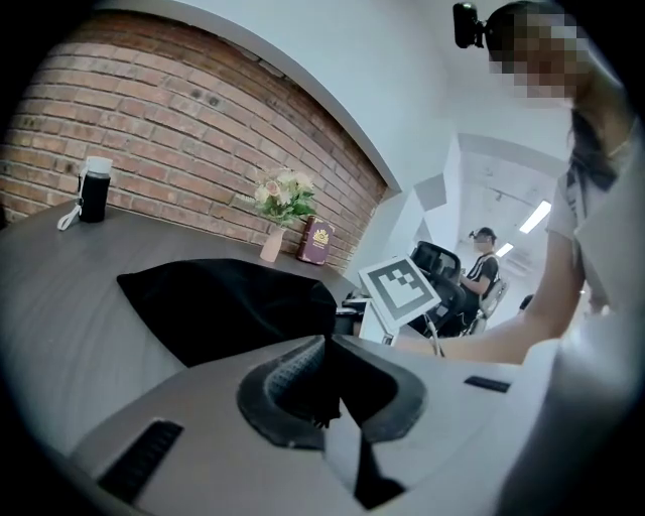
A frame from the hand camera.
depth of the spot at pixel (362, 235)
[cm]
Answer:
108 centimetres.
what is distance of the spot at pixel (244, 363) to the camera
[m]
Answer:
0.06 metres.
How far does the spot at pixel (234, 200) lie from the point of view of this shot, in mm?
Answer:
510 millimetres.
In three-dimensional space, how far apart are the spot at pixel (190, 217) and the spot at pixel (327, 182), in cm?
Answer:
62 centimetres.
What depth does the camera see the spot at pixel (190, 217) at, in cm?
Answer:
43 centimetres.
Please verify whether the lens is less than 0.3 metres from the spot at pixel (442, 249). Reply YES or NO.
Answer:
NO.
